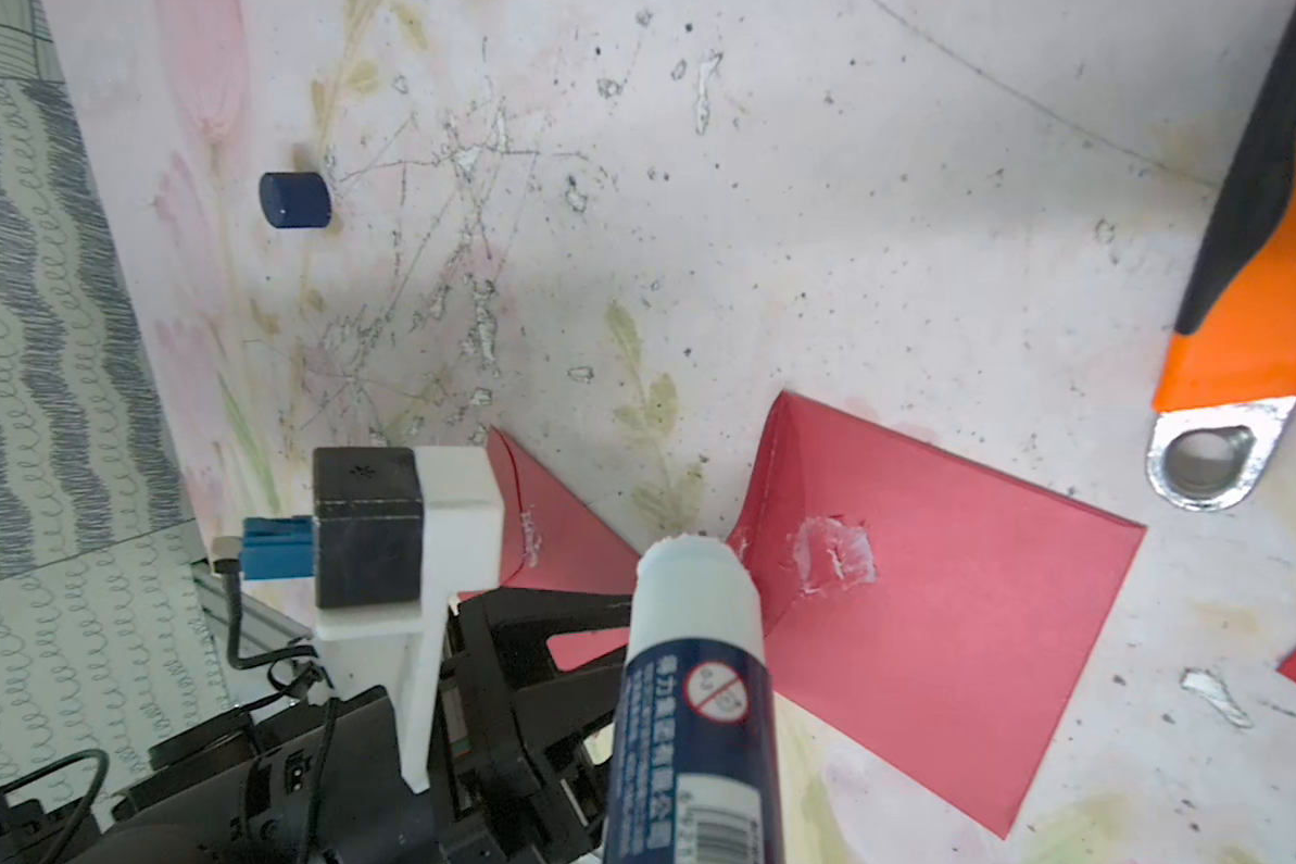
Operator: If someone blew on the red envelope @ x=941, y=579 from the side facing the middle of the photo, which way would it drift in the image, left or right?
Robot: right
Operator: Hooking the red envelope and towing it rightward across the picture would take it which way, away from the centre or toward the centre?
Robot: away from the centre
